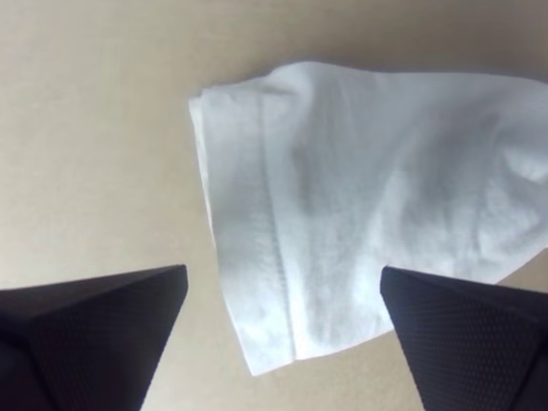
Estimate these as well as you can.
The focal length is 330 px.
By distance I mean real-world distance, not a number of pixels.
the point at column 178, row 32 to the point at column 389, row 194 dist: 144 millimeters.
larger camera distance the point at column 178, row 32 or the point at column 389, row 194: The point at column 178, row 32.
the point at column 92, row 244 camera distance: 151 millimeters.
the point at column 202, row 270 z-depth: 156 millimeters.
